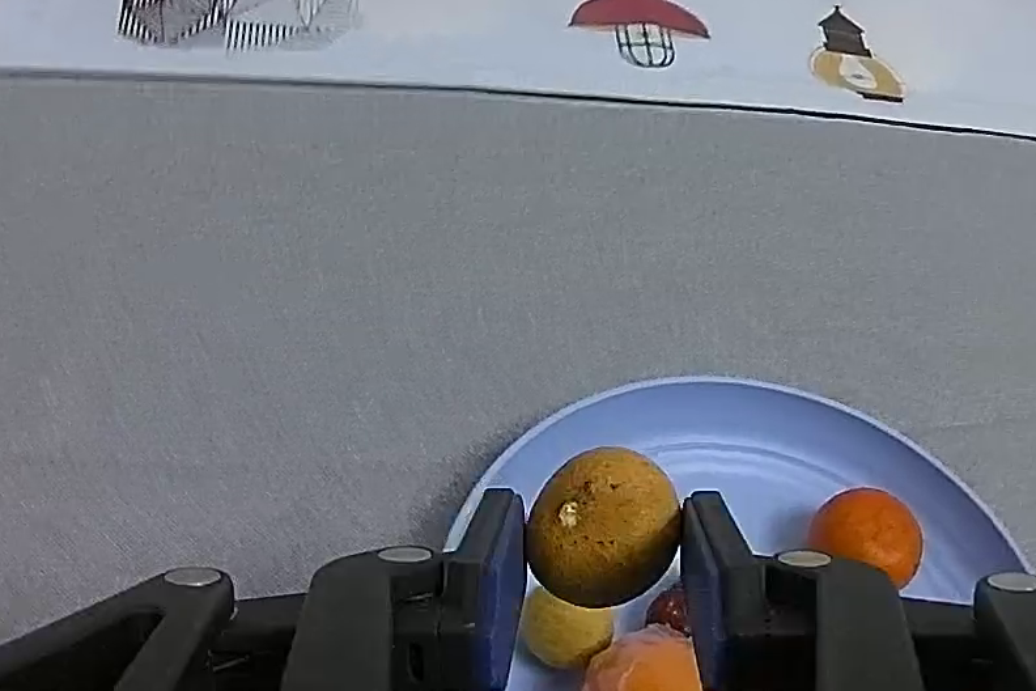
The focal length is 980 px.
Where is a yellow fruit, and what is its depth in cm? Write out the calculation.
Position in the image: (604, 522)
Opposite edges: (560, 596), (650, 461)
Size in pixels = √((650 − 560)² + (596 − 461)²) = 162 px
Physical size ≈ 2.5 cm
Distance = focal length × physical size / size in pixels = 980 × 2.5 / 162 = 15.1 cm
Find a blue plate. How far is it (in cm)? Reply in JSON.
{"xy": [778, 452], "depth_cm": 32.9}
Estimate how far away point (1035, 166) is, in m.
0.556
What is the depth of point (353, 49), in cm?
45.8
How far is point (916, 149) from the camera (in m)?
0.528
